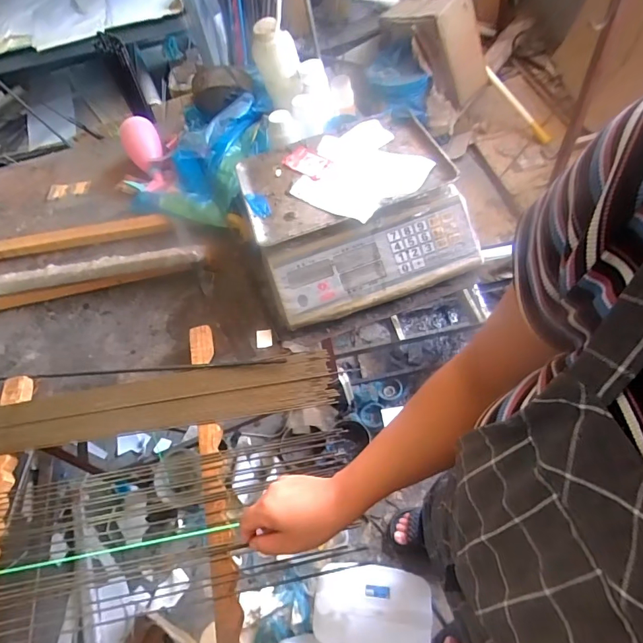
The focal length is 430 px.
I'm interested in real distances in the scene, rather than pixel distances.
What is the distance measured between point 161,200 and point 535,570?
2.866ft

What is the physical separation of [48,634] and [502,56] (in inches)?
104.92

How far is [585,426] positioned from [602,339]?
0.047 m

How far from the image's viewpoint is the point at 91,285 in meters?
0.799

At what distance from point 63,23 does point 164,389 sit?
1351 millimetres

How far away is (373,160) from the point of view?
72.7 cm

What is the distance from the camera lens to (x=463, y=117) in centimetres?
184.6

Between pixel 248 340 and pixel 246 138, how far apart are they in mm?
468

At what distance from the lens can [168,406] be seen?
625mm

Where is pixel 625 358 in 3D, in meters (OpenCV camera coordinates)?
(0.147, 0.018, 0.208)

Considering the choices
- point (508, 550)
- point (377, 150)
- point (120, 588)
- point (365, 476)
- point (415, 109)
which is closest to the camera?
point (508, 550)

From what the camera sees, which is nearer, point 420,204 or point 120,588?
point 420,204

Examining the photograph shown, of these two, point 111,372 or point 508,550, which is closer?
point 508,550

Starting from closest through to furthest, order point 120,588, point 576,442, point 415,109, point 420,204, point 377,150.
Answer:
point 576,442
point 420,204
point 377,150
point 120,588
point 415,109

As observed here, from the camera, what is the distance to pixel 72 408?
0.637 m

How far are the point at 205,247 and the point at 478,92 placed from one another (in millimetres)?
1603

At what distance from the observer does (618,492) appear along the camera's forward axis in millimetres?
214

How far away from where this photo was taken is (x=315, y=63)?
2.886 feet

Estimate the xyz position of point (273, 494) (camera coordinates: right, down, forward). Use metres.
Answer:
(-0.052, 0.187, 0.463)

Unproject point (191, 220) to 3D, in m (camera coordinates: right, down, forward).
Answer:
(-0.258, -0.199, 0.851)

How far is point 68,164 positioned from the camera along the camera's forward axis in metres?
1.023

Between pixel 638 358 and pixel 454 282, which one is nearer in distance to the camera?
pixel 638 358

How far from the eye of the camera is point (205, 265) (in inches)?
31.67
